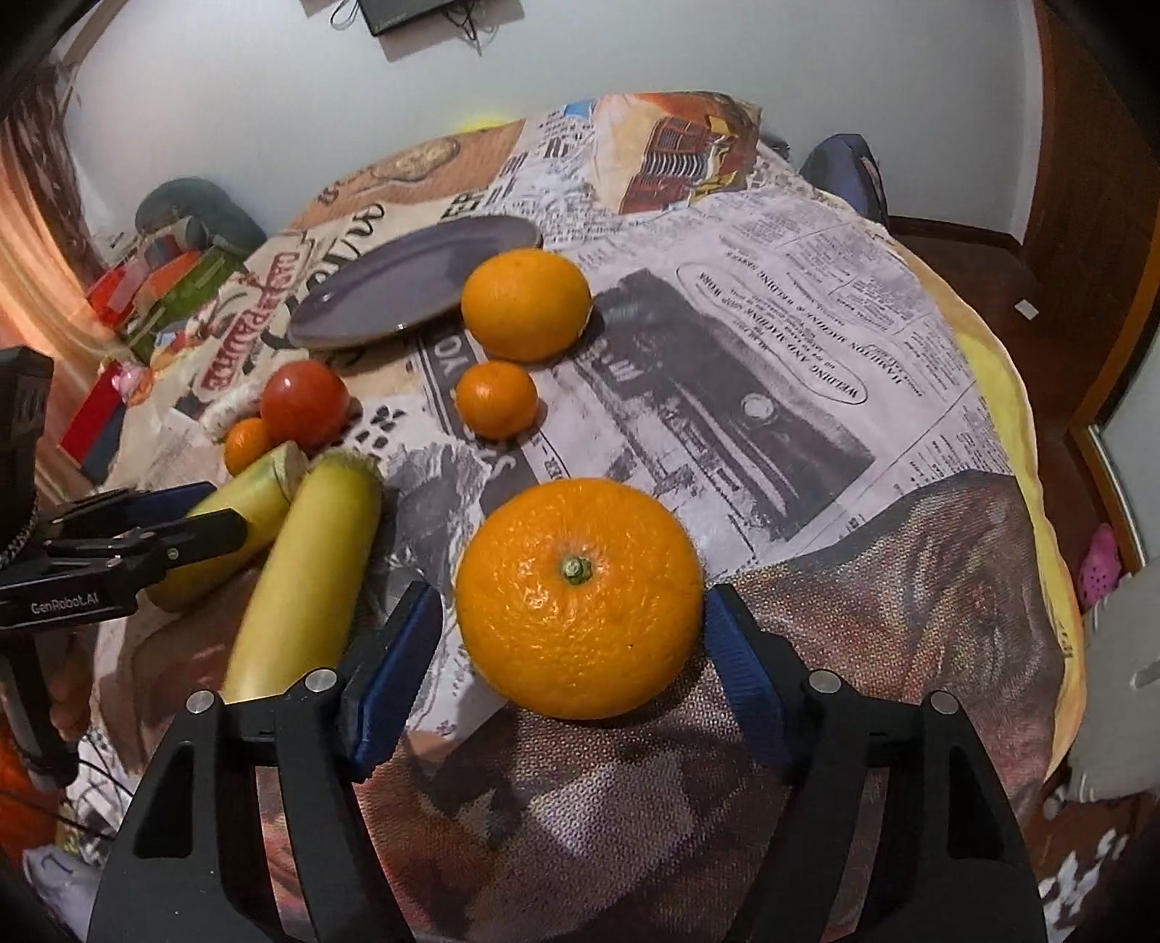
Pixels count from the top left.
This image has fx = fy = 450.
Query: From the camera's viewpoint, would 'go right of the small orange @ 497,400' be a good hint for finding the red tomato @ 304,397?
A: yes
B: no
Result: B
Query: If pixel size alone were used to judge real size, would that method overestimate or underestimate the red tomato @ 304,397 relative to the round orange @ 578,584?
A: underestimate
B: overestimate
Result: A
Query: If a hook dragged the dark purple plate @ 404,283 horizontally until it lined up with the picture's centre, would it move right or left?
A: right
B: left
Result: A
Query: If this photo is mirrored horizontally, which side of the small orange @ 497,400 will the red tomato @ 304,397 be on, right or left?
A: left
B: right
Result: B
Query: Would an on-camera flash light the round orange @ 578,584 less strongly than the red tomato @ 304,397?
A: yes
B: no
Result: B
